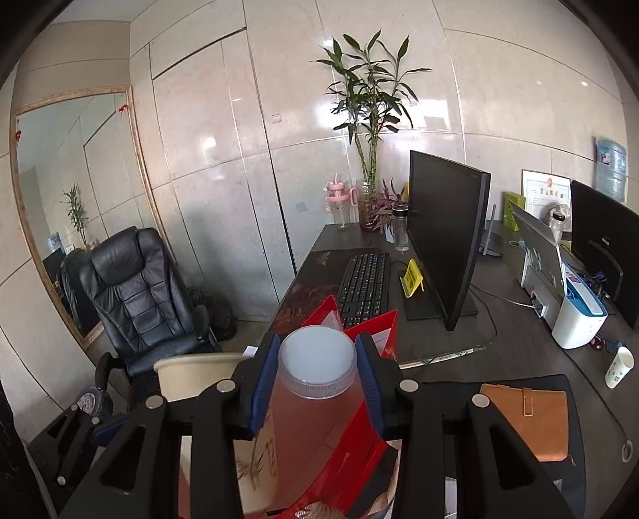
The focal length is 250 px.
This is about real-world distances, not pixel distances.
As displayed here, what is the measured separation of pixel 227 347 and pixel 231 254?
69.0 cm

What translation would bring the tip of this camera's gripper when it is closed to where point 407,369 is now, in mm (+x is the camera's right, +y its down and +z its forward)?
(190, 156, 331)

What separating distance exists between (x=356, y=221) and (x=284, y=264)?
55.1 centimetres

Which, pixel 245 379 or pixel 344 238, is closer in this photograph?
pixel 245 379

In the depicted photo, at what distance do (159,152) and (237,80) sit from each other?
0.759m

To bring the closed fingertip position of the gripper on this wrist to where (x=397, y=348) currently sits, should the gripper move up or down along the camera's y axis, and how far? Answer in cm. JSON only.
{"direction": "down", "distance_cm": 12.5}

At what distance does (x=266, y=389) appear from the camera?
0.085m

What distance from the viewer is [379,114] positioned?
924 millimetres

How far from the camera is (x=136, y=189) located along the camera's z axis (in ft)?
4.880

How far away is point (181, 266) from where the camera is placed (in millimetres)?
1806

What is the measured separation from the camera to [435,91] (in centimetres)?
81.2

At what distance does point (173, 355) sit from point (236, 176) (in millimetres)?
1042

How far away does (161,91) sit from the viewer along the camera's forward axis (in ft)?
3.394

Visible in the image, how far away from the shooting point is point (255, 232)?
1.477 meters

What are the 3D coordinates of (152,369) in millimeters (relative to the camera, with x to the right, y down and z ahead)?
(-818, 470, 979)

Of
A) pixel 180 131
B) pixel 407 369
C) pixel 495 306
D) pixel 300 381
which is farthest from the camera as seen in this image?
pixel 180 131

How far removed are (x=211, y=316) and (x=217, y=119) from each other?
1376 millimetres

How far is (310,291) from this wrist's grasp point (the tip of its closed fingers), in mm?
654

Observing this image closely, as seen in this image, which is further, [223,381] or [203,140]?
[203,140]

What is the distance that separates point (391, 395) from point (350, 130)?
1.139 m

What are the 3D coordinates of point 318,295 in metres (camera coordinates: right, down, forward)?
(0.011, 0.058, 0.756)

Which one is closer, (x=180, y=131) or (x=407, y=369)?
(x=407, y=369)

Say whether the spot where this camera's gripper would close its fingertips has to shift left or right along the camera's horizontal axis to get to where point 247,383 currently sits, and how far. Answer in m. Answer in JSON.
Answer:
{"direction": "left", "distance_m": 0.025}

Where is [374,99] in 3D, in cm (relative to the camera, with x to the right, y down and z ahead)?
(26.5, -78.6, 86.0)

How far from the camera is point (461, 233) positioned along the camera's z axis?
366 mm

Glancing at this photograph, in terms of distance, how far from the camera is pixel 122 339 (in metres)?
0.924

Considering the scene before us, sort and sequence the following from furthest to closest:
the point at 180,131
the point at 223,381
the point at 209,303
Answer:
the point at 209,303
the point at 180,131
the point at 223,381
